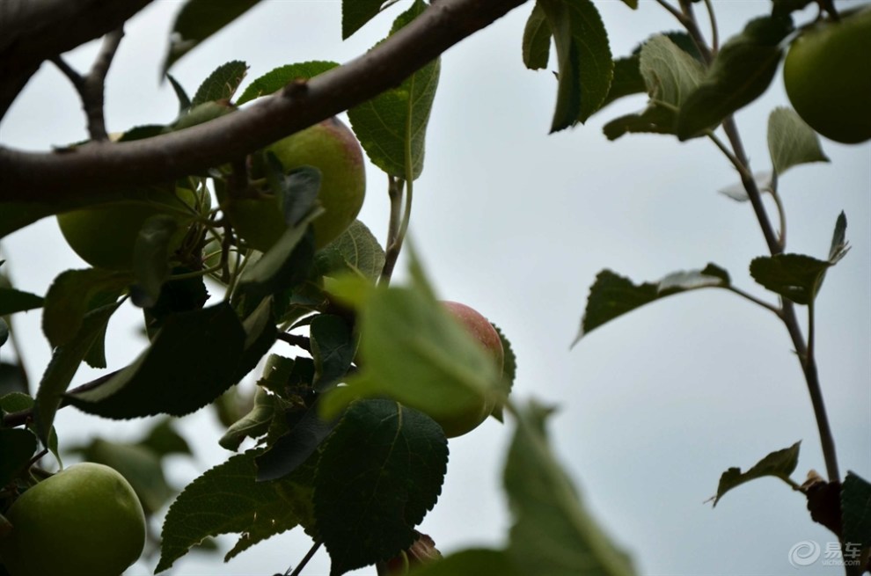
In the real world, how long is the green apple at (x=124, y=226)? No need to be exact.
approx. 0.06 meters
